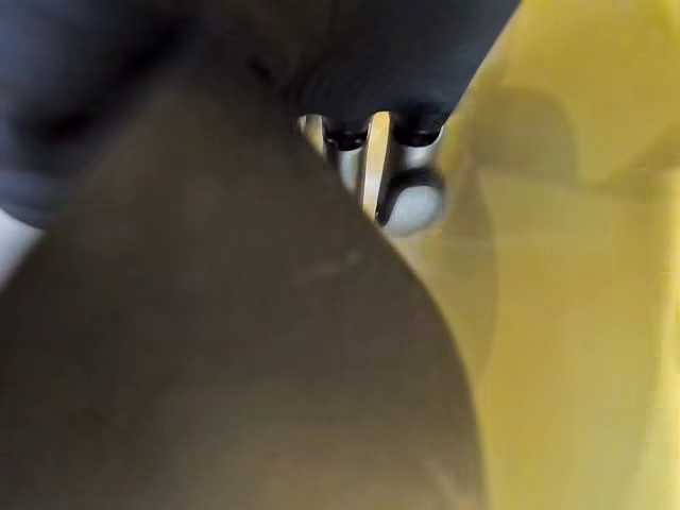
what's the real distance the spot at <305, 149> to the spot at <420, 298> About 0.036 meters.
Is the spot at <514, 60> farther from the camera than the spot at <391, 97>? Yes.
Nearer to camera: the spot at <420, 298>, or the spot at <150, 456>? The spot at <150, 456>.
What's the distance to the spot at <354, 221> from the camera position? About 0.063 meters.
